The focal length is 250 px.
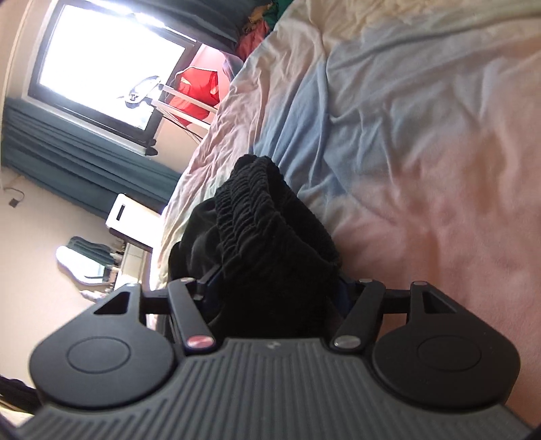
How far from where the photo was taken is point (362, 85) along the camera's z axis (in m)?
0.22

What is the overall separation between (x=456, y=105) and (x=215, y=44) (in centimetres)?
145.7

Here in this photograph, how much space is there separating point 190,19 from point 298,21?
3.636ft

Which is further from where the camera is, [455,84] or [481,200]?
[455,84]

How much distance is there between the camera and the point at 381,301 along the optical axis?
0.08 m

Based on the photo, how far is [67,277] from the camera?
1.43 m

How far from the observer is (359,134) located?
0.652 feet

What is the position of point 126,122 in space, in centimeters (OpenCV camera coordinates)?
(-125.1, -73.8, 174.2)

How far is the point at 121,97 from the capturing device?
1.09m

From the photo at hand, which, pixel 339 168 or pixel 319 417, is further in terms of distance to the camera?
pixel 339 168

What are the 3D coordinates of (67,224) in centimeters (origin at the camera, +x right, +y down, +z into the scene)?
(-190.3, 12.3, 171.1)

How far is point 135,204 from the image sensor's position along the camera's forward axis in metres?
1.57

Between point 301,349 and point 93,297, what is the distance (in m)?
1.84

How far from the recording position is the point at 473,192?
0.10 m

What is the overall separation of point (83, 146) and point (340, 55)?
214.1 cm

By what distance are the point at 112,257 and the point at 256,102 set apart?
2.00m

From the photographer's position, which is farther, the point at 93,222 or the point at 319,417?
the point at 93,222

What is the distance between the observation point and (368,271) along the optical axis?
5.93 inches

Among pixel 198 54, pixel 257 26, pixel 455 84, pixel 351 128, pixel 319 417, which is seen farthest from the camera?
pixel 198 54

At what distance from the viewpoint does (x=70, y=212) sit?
1.80 metres

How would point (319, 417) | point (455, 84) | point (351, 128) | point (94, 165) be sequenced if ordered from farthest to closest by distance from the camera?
point (94, 165), point (351, 128), point (455, 84), point (319, 417)

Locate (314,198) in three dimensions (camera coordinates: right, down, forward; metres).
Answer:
(0.035, -0.012, 0.225)

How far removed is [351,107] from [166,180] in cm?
193.2
